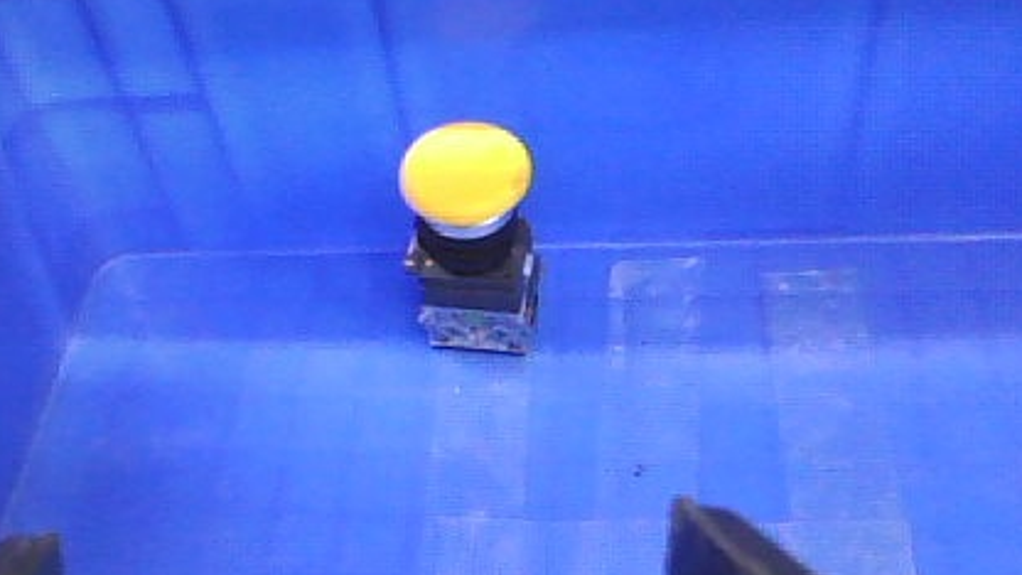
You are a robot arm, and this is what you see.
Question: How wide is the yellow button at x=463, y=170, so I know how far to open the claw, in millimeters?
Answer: It's about 38 mm across.

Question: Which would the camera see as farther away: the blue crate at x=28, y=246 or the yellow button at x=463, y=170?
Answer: The farther one is the blue crate.

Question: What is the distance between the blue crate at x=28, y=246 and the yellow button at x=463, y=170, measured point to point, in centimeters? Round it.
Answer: I'd say 16 cm.

